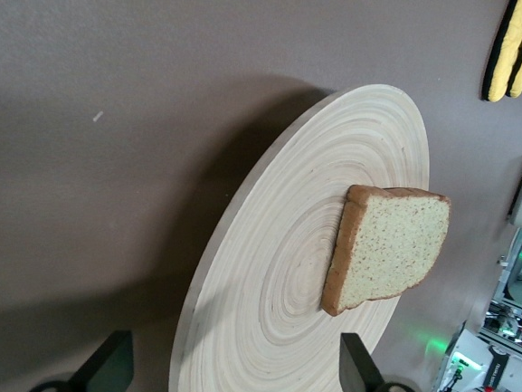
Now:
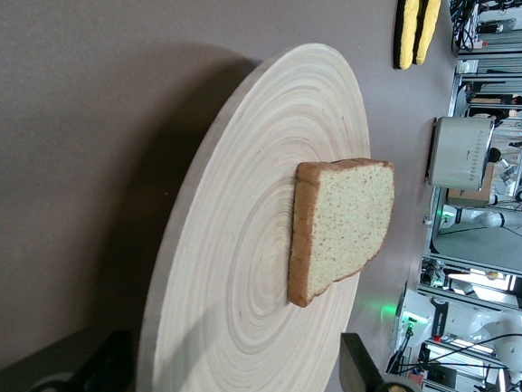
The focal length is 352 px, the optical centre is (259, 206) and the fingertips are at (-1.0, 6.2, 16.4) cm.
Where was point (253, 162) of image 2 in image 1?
[305, 179]
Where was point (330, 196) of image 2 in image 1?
[376, 219]
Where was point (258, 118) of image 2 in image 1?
[313, 143]
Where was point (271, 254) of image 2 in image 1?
[311, 262]
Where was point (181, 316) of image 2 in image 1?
[219, 294]
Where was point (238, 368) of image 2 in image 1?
[261, 354]
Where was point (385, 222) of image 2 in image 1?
[433, 254]
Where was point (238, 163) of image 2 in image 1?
[289, 179]
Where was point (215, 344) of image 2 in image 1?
[245, 326]
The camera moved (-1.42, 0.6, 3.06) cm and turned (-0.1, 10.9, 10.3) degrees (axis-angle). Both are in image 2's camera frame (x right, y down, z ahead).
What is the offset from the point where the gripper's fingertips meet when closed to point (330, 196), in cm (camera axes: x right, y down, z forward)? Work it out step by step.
In image 1: (376, 219)
Lens distortion: small
Corrected for the turn = (376, 219) rotated by (0.1, -10.9, -10.3) degrees = (306, 203)
Shift in x = 306 − 330 = -24 px
Pixels from centre = 306 − 259 = 47 px
Depth = (focal length × move right − pixels from centre × move ahead) ÷ shift = (352 × (-1.42) − 47 × 3.06) ÷ (-24) = (-499.84 − 143.82) ÷ (-24) = -643.66 ÷ (-24) = 26.8 cm
Right of the camera = (x − centre x) × depth ÷ focal length = (330 − 259) × 26.8 ÷ 352 = 5.4 cm
Down from the camera = (y − centre y) × depth ÷ focal length = (196 − 206) × 26.8 ÷ 352 = -0.8 cm
From the fingertips = (right, down, depth) − fingertips = (5.4, -0.8, 26.8) − (-1.0, 6.2, 16.4) = (6.4, -7.0, 10.4) cm
Between the fingers? no
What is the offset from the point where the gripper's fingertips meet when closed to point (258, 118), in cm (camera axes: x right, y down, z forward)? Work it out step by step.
In image 1: (313, 143)
Lens distortion: small
Corrected for the turn = (313, 143) rotated by (0.1, -10.9, -10.3) degrees = (234, 140)
Shift in x = 234 − 258 = -24 px
Pixels from centre = 234 − 259 = -25 px
Depth = (focal length × move right − pixels from centre × move ahead) ÷ shift = (352 × (-1.42) − (-25) × 3.06) ÷ (-24) = (-499.84 − (-76.5)) ÷ (-24) = -423.34 ÷ (-24) = 17.6 cm
Right of the camera = (x − centre x) × depth ÷ focal length = (258 − 259) × 17.6 ÷ 352 = -0.1 cm
Down from the camera = (y − centre y) × depth ÷ focal length = (118 − 206) × 17.6 ÷ 352 = -4.4 cm
From the fingertips = (right, down, depth) − fingertips = (-0.1, -4.4, 17.6) − (-1.0, 6.2, 16.4) = (0.9, -10.6, 1.2) cm
Between the fingers? no
